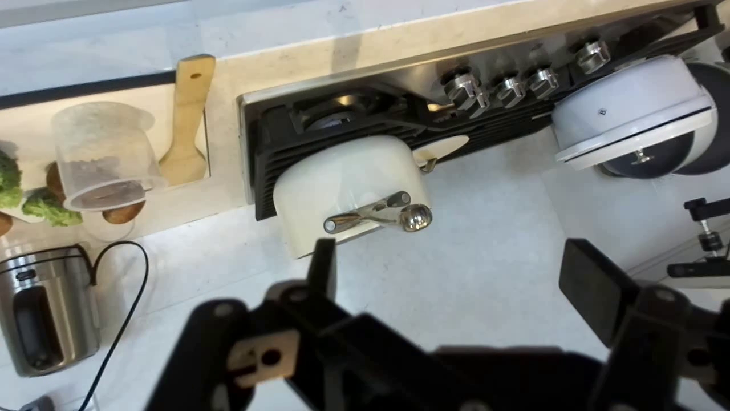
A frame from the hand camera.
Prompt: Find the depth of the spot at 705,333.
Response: 111 mm

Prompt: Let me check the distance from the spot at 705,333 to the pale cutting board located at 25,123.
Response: 398 mm

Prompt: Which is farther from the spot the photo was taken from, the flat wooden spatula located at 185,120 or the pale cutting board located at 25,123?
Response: The flat wooden spatula

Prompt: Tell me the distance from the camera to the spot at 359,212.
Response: 457 mm

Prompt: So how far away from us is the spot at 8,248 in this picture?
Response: 625 mm

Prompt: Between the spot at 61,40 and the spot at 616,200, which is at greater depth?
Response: The spot at 616,200

